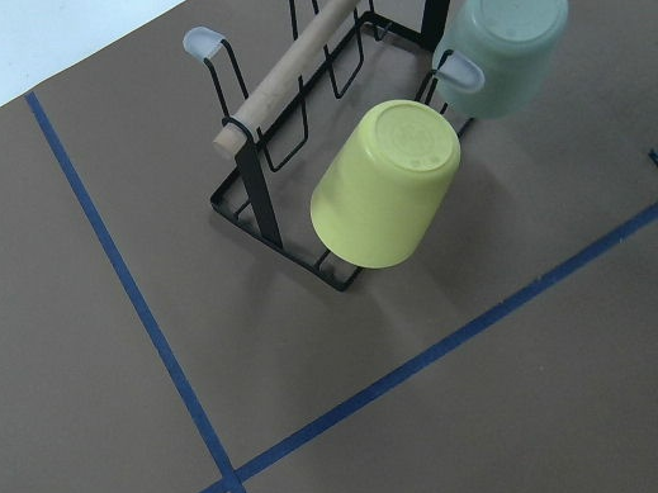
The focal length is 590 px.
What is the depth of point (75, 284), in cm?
48.6
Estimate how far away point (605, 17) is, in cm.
50.8
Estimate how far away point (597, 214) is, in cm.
44.9
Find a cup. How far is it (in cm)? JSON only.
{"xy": [377, 197], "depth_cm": 31.8}
